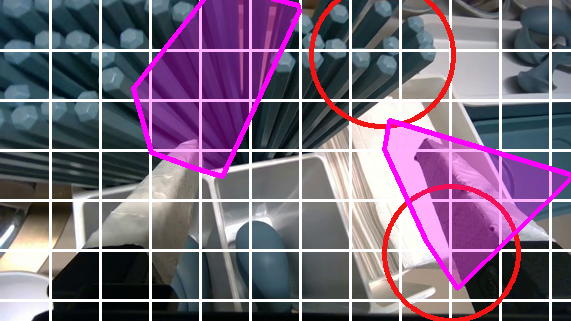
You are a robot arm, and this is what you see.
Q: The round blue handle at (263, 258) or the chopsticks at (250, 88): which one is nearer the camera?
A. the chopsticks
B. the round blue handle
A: A
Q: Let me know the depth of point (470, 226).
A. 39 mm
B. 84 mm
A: B
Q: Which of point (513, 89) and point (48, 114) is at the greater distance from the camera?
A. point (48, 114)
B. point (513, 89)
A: B
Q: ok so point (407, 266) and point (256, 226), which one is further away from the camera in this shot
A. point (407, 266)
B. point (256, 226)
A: B
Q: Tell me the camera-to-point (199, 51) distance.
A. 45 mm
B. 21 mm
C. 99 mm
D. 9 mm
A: C
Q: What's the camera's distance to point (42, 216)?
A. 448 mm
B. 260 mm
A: B
